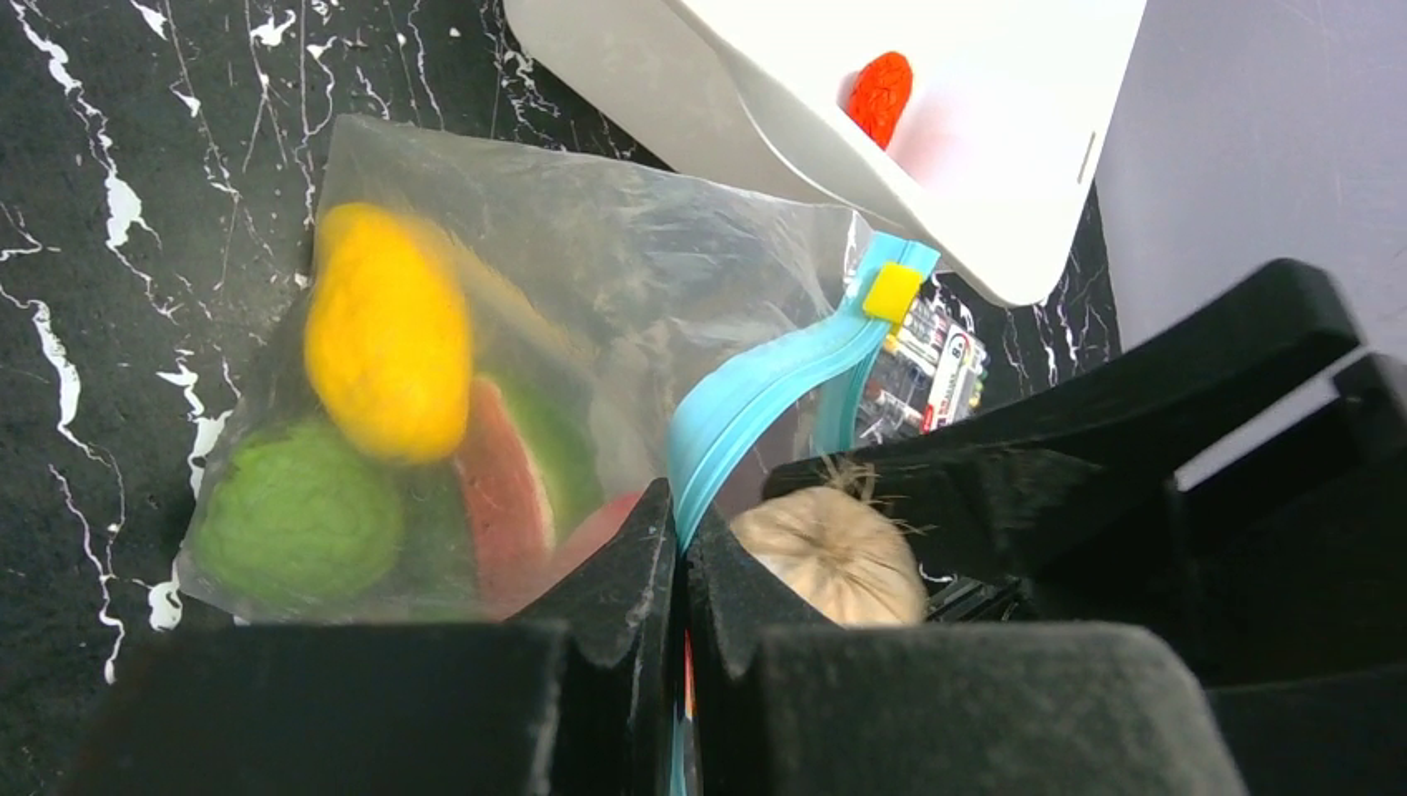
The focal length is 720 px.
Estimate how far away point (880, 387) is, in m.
0.490
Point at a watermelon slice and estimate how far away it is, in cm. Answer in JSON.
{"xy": [525, 460], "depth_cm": 28.3}
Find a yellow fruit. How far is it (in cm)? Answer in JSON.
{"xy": [389, 339], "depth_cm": 27.6}
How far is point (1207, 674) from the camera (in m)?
0.131
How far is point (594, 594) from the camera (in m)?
0.086
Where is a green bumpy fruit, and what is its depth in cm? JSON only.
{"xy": [301, 531], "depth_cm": 27.3}
